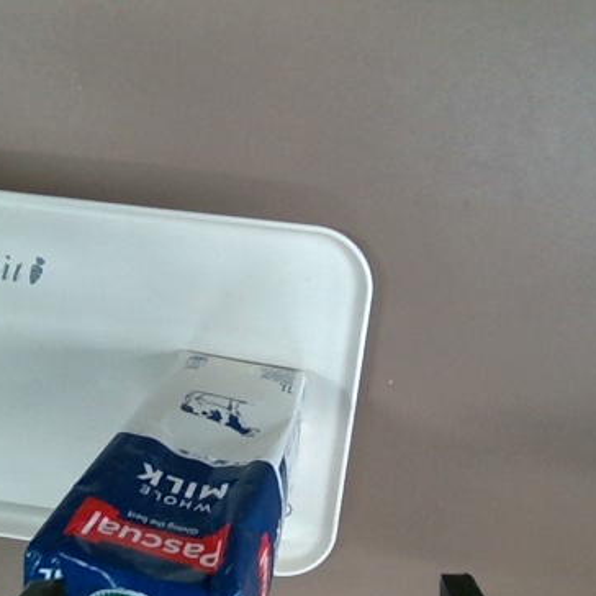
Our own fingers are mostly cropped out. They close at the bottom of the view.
closer to the fingers: the milk near (176, 583) or the tray near (12, 385)
Answer: The milk.
